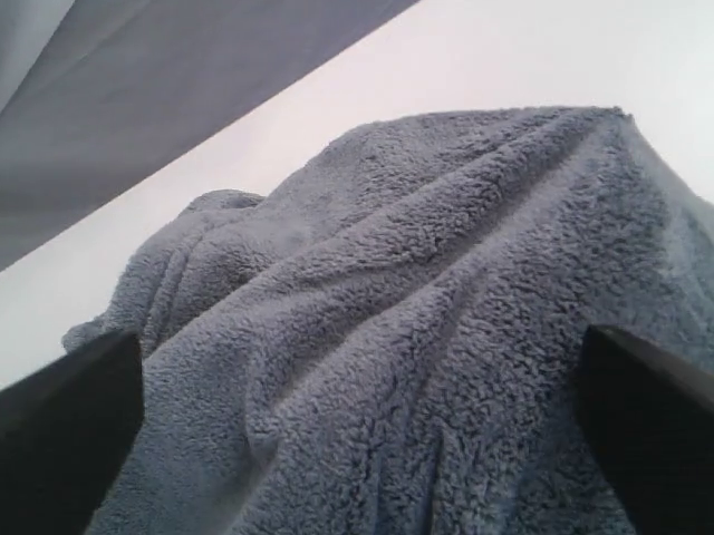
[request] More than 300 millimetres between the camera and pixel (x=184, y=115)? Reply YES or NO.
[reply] YES
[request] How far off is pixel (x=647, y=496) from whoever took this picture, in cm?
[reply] 9.1 centimetres
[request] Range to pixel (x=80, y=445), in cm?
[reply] 8.7 centimetres
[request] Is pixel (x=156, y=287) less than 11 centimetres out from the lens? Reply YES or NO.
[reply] NO
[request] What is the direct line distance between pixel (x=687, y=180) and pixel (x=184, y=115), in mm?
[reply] 691 millimetres
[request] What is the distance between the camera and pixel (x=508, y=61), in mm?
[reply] 313 millimetres
